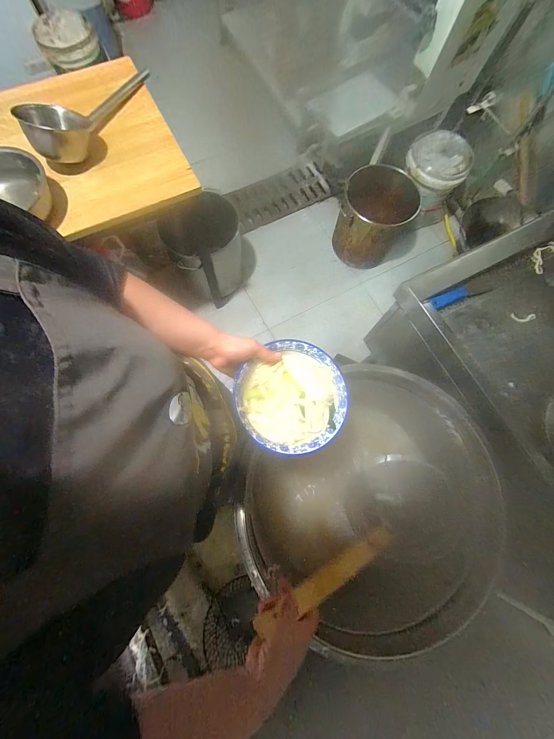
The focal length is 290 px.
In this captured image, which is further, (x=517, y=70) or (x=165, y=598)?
(x=517, y=70)

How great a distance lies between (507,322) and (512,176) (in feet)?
4.053

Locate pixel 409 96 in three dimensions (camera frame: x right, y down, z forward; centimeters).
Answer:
(56.2, -116.1, 122.0)

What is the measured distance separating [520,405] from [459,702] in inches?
25.76

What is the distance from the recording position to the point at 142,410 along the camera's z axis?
22.7cm

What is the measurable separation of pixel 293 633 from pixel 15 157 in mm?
1154

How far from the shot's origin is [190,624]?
30.07 inches

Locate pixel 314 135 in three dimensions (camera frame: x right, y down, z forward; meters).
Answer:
(0.217, -1.349, 1.658)

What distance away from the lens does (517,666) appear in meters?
0.625

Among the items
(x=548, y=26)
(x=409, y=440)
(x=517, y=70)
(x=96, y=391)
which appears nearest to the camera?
(x=96, y=391)

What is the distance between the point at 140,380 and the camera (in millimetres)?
230

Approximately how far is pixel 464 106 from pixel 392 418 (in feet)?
5.562

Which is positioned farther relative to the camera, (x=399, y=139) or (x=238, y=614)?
(x=399, y=139)

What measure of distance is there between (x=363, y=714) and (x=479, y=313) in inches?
40.82

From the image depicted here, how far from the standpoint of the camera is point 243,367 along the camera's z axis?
1.685 ft

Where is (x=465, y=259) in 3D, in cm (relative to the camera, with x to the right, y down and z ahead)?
(50.3, -29.3, 76.5)

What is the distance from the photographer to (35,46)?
142.8 centimetres

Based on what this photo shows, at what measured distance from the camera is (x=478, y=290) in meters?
0.780

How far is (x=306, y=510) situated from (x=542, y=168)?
1860mm

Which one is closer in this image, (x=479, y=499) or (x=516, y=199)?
(x=479, y=499)

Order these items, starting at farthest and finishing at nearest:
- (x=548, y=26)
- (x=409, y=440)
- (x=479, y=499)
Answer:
(x=548, y=26), (x=409, y=440), (x=479, y=499)

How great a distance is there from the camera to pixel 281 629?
0.412m

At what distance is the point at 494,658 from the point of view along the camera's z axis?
65.6 cm
